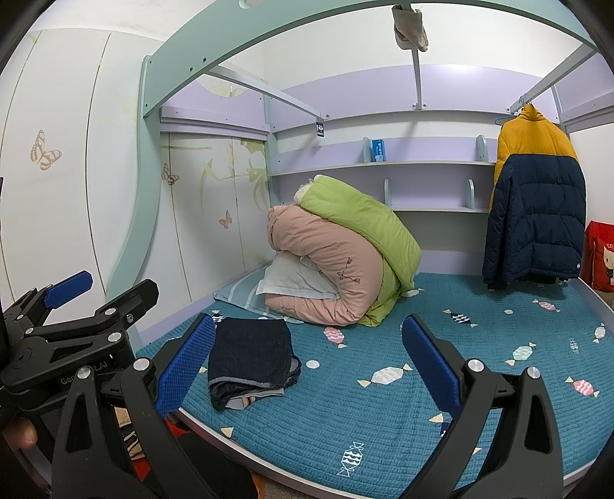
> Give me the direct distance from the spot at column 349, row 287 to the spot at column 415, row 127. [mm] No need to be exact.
948
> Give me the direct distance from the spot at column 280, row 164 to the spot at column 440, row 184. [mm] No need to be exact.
993
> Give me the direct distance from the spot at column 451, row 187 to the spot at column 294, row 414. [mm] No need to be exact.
1214
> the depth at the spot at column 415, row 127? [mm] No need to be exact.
1071
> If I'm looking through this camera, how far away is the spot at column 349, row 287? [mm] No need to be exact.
825
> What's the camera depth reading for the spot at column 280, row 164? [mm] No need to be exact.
1492
